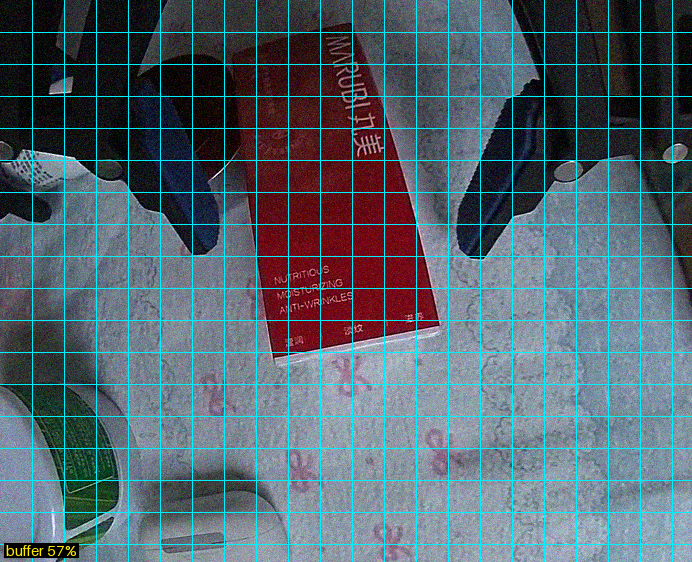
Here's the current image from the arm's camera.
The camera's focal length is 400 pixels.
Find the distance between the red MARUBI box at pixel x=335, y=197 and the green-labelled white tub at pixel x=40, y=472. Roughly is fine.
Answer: 0.12 meters
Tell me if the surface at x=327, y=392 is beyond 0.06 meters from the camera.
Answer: Yes
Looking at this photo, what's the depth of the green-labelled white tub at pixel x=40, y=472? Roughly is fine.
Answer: 0.08 meters
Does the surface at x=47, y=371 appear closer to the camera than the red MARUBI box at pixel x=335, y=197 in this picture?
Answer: No
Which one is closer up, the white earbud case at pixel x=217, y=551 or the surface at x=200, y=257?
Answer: The white earbud case at pixel x=217, y=551
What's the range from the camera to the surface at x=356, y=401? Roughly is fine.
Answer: 0.13 meters
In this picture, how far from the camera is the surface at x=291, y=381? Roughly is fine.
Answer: 0.13 meters
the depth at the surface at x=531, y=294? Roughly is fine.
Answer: 0.13 meters
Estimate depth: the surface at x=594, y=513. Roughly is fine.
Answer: 0.11 meters
